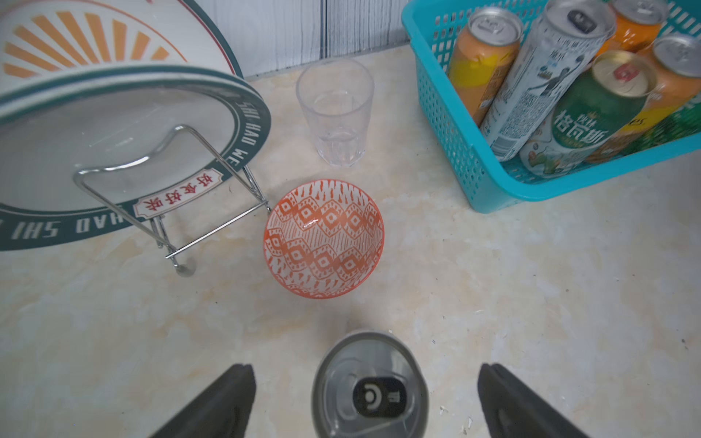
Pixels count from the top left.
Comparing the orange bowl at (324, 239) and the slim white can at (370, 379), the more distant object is the orange bowl.
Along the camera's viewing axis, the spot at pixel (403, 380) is 11.4cm out.
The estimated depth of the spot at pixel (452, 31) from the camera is 30.3cm.
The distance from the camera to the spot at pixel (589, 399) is 23.0cm.
